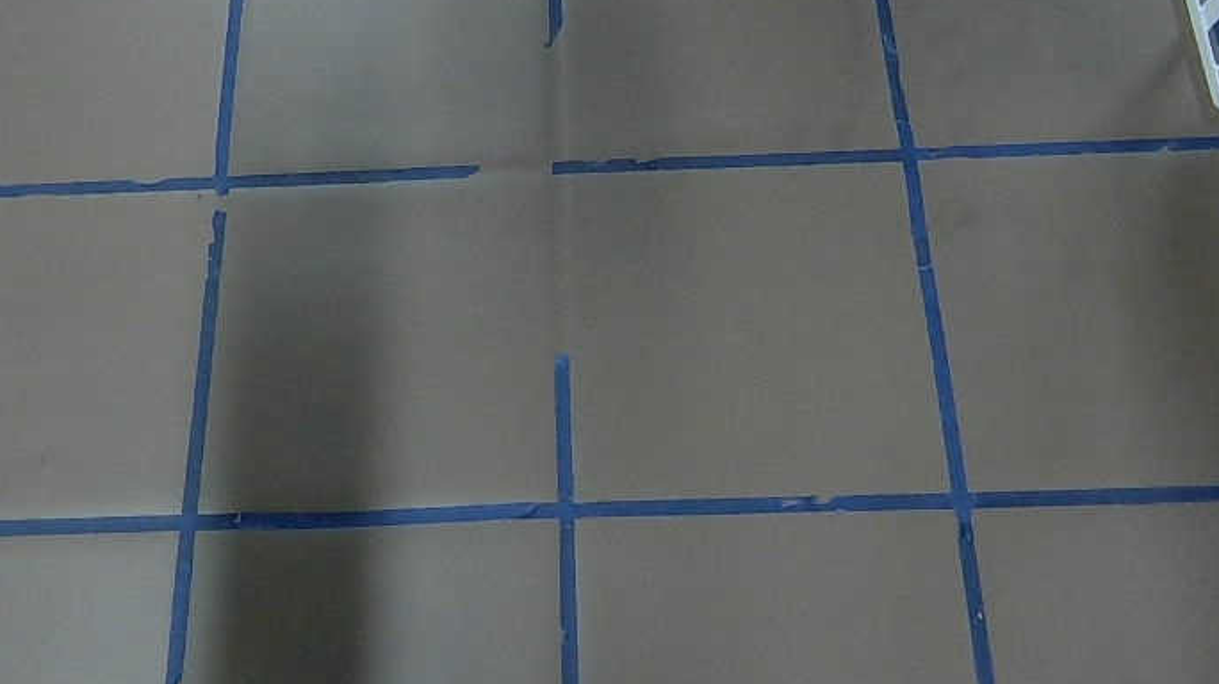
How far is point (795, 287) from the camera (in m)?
0.836
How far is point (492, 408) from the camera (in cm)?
81.3
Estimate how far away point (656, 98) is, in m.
0.904
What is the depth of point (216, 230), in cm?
87.6
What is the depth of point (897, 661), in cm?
74.1
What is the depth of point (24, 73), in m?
0.944
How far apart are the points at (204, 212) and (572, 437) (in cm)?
30.8
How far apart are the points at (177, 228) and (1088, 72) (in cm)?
66.0
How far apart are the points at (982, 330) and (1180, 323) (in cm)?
12.7
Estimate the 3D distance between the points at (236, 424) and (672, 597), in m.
0.303
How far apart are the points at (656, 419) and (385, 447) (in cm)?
17.6
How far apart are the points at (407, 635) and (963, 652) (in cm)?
33.3
